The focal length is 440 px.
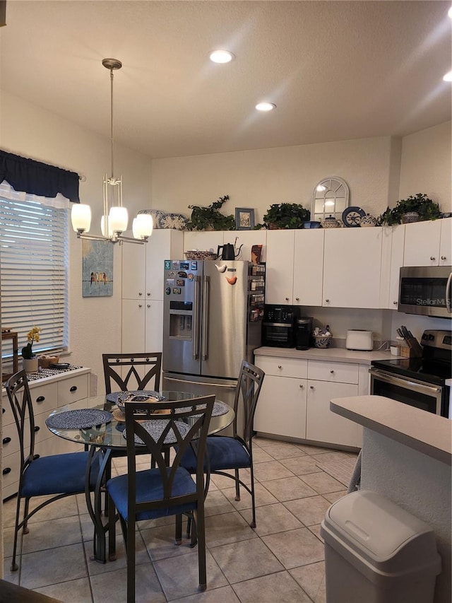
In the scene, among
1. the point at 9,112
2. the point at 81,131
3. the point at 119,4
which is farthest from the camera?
the point at 81,131

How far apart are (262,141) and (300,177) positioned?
542mm

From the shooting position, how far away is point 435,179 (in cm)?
392

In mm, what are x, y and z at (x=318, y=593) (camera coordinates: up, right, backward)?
(-1465, 463, -2229)

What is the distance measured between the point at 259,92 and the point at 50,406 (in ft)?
9.23

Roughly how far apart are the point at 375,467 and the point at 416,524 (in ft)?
0.91

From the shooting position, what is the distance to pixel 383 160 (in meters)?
4.23

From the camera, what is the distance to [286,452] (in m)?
4.00

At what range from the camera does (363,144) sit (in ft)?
14.1

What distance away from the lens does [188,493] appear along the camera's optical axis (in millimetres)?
2230

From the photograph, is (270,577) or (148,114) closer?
(270,577)

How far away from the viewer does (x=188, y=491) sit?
2.25 metres

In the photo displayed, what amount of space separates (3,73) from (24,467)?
2.58 metres

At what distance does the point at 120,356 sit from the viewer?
3.29 m

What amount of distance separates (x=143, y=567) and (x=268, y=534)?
792 millimetres

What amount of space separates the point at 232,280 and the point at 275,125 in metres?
1.44

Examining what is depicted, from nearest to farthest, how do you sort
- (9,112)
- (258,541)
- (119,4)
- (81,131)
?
(119,4) < (258,541) < (9,112) < (81,131)

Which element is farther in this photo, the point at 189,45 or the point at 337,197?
the point at 337,197

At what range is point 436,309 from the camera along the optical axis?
3432mm

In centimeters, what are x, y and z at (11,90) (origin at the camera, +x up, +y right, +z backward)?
(158, -161, -333)

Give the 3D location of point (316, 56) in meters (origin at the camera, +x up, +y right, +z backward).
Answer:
(1.49, 0.55, -2.70)

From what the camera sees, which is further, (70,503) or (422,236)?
(422,236)

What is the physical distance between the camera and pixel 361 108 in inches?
139
